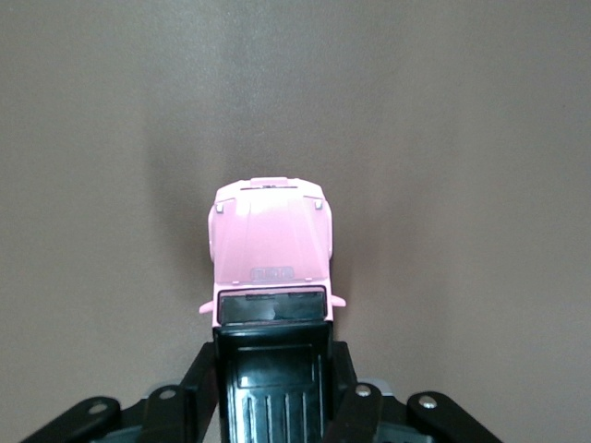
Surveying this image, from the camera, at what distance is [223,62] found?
159mm

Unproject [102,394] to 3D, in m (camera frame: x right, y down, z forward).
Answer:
(-0.097, 0.084, 0.176)

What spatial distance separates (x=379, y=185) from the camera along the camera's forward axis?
17.0 centimetres

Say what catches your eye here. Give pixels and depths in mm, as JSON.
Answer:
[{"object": "jeep", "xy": [270, 248], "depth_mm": 143}]

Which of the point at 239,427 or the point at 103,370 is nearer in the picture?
the point at 239,427

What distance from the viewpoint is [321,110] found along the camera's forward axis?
0.164 metres

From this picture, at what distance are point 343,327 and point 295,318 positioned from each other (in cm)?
5.2

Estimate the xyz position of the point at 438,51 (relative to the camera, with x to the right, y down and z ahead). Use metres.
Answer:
(0.065, -0.081, 0.164)

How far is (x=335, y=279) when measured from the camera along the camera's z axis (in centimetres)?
17.5

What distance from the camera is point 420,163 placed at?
0.170m

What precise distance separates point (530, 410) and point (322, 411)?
13.3 cm

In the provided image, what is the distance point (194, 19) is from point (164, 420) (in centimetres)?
15.6

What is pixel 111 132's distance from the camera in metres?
0.160

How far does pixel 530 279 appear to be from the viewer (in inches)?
7.14

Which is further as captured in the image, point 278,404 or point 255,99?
point 255,99

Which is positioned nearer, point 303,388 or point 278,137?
point 303,388

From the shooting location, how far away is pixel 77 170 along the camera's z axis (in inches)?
6.36

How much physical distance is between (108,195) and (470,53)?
0.180m
